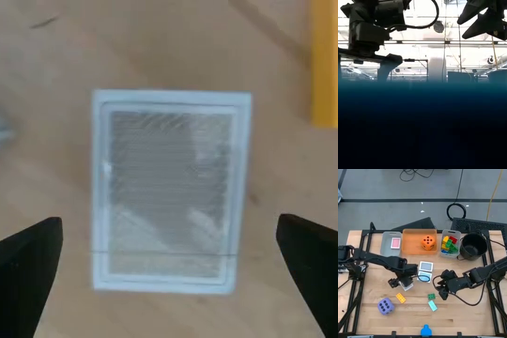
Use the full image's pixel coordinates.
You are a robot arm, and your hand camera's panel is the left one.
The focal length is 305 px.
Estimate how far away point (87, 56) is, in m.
0.139
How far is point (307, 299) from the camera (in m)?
0.090
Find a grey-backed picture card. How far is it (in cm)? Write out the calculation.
Pixel: (172, 192)
Opposite edges: (91, 190), (245, 193)
Span in the image = √((245 - 91)² + (193 - 190)²) = 154 px
Actual span ≈ 7.6 cm
Distance = focal length × actual span / span in the image = 305 × 7.6 / 154 = 15.1 cm
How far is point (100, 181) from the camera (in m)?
0.150
